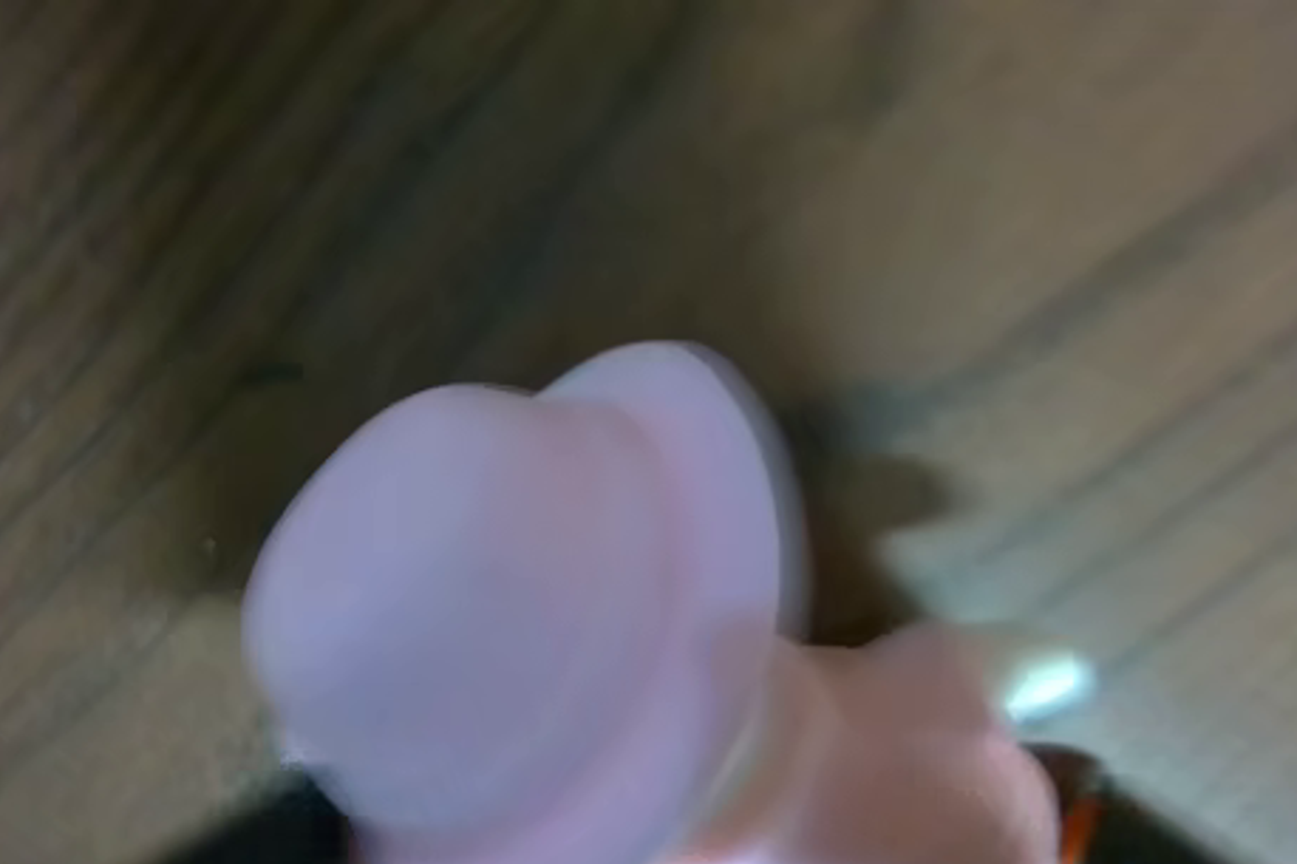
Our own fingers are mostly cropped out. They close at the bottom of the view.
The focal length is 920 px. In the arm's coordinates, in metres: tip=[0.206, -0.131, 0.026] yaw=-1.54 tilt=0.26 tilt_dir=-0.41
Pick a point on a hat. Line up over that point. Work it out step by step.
Hat: at (536, 652)
Spot straight below the gripper: (670, 692)
Gap right in the image ≈ -0.017 m
Gap up in the image ≈ 0.019 m
Image right, in the arm's axes = (cos(yaw), sin(yaw)) = (cos(-1.54), sin(-1.54)) = (0.031, -1.000)
Image up, in the arm's axes = (-sin(yaw), cos(yaw)) = (1.000, 0.031)
Move = gap right × image right + gap up × image up = -0.017 × (0.031, -1.000) + 0.019 × (1.000, 0.031) = (0.018, 0.018) m
Goal = tip + move = (0.206, -0.131) + (0.018, 0.018) = (0.224, -0.113) m
Distance to move = √(0.018² + 0.018²) = 0.025 m
Lined up before the move (within 0.02 m)? 0.025 ≥ 0.02, so no
